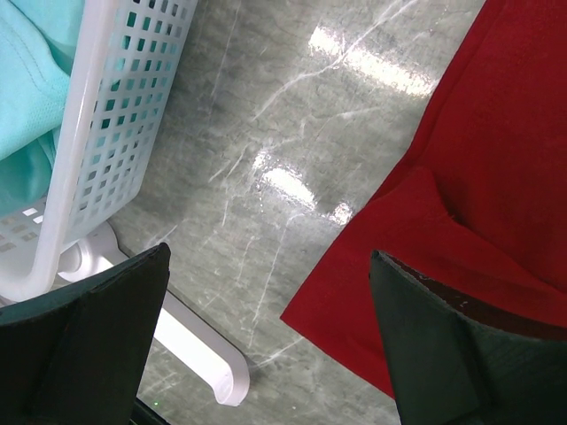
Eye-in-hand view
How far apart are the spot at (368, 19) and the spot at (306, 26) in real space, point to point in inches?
Looks like 1.4 inches.
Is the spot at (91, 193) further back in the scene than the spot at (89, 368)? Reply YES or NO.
YES
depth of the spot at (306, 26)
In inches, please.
It's roughly 8.0 inches from the lens.
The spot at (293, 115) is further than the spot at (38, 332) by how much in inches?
By about 5.9 inches.
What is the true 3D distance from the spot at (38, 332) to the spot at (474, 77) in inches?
I'd say 8.2 inches.
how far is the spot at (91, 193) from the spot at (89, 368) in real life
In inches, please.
roughly 5.4 inches
